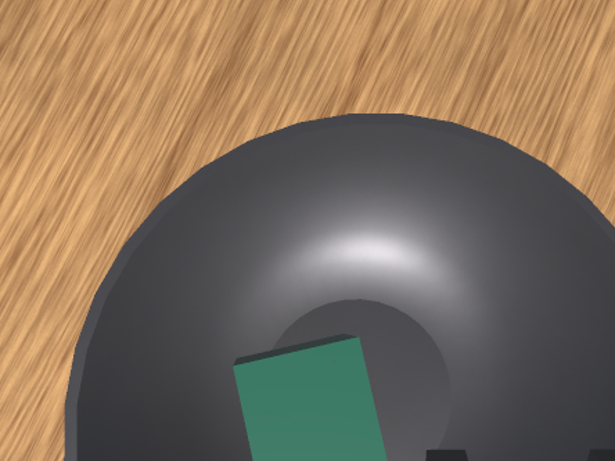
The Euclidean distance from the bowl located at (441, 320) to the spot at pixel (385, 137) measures 0.073 m.
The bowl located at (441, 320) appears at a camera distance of 0.235 m.
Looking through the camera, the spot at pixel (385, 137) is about 0.195 m away.
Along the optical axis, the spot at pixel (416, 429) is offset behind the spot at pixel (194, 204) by 0.042 m.
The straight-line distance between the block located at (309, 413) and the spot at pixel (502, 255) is 0.079 m.
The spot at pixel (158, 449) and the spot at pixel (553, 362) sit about 0.124 m from each other.
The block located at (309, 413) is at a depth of 0.193 m.
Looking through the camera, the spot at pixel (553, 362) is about 0.220 m away.
